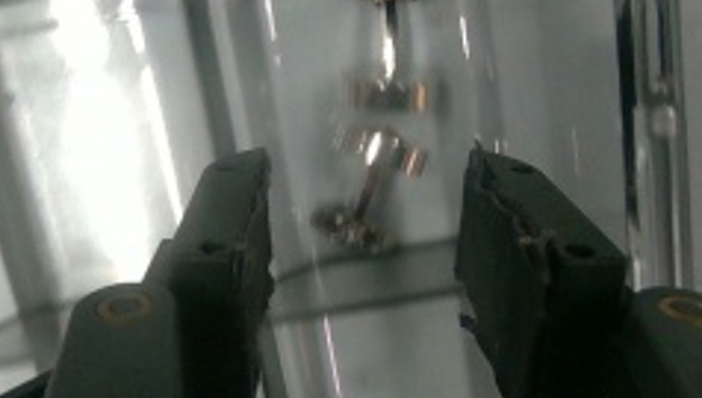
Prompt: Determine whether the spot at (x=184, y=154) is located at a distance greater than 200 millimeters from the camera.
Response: No

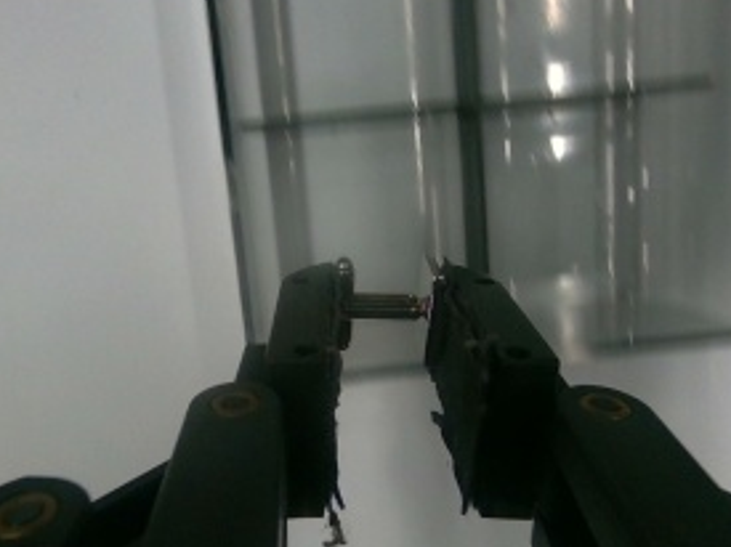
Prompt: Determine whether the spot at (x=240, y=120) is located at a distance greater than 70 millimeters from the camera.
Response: Yes

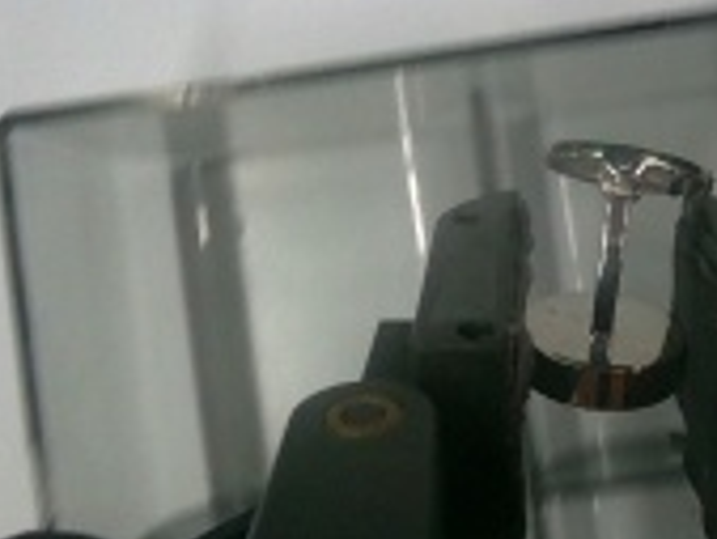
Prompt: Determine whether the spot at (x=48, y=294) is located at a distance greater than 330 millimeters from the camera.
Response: No

